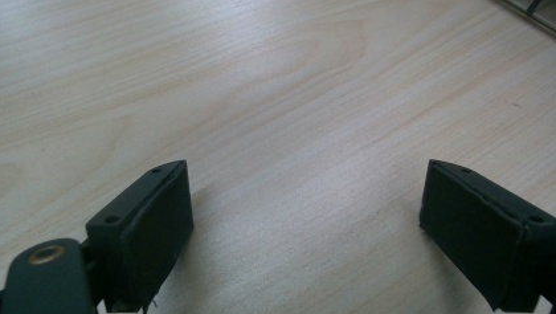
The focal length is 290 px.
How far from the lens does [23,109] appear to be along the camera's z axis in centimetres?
12.8

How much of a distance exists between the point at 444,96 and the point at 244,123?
3.61 inches

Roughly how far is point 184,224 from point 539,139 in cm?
14.4

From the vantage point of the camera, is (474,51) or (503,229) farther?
(474,51)

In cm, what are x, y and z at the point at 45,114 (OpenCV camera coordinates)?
(-10.3, -1.9, 12.6)

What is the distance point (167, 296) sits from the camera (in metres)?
0.09

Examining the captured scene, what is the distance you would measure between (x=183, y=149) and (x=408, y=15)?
0.460 ft

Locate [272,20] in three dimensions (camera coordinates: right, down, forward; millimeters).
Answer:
(-3, -74, 156)

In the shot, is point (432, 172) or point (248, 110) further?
point (248, 110)

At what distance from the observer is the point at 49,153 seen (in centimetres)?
11.7

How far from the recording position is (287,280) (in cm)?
9.4

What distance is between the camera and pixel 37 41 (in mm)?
149

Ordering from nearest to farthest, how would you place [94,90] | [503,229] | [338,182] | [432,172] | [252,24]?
[503,229], [432,172], [338,182], [94,90], [252,24]

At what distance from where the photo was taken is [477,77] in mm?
136

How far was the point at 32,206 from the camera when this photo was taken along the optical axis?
0.11 meters

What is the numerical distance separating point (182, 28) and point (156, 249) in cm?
12.6

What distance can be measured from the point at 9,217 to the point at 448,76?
192mm

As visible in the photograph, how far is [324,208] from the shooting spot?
0.346 feet

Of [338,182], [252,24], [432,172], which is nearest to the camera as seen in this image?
[432,172]

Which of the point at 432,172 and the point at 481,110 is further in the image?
the point at 481,110

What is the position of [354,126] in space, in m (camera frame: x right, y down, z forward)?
(0.033, -0.013, 0.123)

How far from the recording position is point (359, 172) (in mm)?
112

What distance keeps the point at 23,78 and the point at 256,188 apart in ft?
0.41
